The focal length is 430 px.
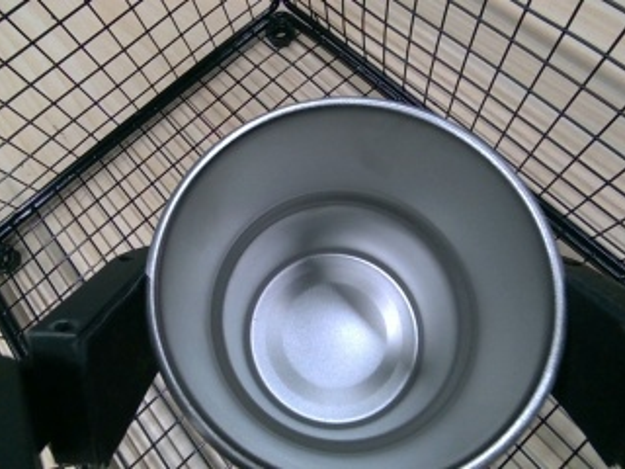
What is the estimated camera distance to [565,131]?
187mm

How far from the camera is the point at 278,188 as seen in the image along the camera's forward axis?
9.5 centimetres

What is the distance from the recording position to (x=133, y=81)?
0.23 meters

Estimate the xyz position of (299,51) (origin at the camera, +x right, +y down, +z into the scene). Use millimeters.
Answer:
(-7, -94, 217)

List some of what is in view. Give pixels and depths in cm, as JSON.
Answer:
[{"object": "empty cup", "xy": [344, 294], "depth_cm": 11.5}]

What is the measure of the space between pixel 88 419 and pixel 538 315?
0.08 m

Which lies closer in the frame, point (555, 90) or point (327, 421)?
point (327, 421)

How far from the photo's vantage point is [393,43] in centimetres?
20.8

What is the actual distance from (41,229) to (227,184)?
0.16m

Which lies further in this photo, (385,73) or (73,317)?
(385,73)

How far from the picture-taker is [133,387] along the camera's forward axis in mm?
76

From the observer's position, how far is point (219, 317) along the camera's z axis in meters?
0.10

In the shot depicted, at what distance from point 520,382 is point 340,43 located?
18.3 centimetres

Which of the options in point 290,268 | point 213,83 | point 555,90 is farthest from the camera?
point 213,83

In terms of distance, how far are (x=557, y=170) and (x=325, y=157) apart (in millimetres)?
135

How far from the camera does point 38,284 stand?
19.2 cm

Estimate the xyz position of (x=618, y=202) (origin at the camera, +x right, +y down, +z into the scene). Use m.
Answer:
(0.124, -0.013, 0.175)

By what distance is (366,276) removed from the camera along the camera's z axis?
0.11 meters
